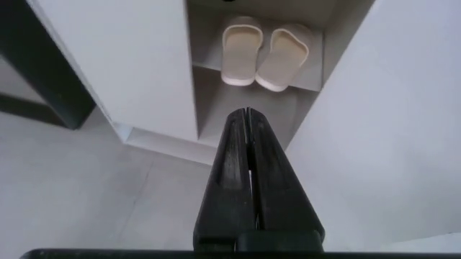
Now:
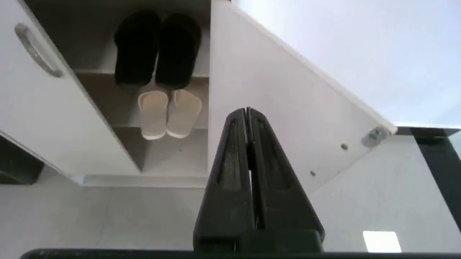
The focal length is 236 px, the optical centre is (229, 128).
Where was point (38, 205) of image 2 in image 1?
[77, 152]
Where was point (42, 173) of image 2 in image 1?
[90, 118]
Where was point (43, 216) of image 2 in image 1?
[80, 165]
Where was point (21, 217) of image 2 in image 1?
[59, 161]
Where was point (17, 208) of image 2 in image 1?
[56, 151]
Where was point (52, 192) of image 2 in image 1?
[95, 142]
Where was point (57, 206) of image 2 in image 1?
[96, 158]
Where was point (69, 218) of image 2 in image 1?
[106, 175]
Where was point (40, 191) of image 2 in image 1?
[83, 138]
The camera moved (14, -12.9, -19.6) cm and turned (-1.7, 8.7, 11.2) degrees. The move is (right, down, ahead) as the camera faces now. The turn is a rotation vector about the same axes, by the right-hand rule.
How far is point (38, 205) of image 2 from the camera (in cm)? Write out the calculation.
In image 1: (77, 152)
Lens distortion: small
Corrected for the turn = (77, 152) rotated by (1.7, -8.7, -11.2) degrees = (30, 184)
Shift in y = 184 − 205 = -21 px
Pixels from centre = 184 − 128 = 56 px
Depth = (focal length × move down − pixels from centre × move ahead) / shift = (236 × (-12.9) − 56 × (-19.6)) / (-21) = (-3044.4 − (-1097.6)) / (-21) = -1946.8 / (-21) = 92.7 cm
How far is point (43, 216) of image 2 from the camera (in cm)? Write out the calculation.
In image 1: (80, 165)
Lens distortion: small
Corrected for the turn = (80, 165) rotated by (1.7, -8.7, -11.2) degrees = (37, 197)
Shift in y = 197 − 216 = -19 px
Pixels from centre = 197 − 128 = 69 px
Depth = (focal length × move down − pixels from centre × move ahead) / shift = (236 × (-12.9) − 69 × (-19.6)) / (-19) = (-3044.4 − (-1352.4)) / (-19) = -1692 / (-19) = 89.1 cm
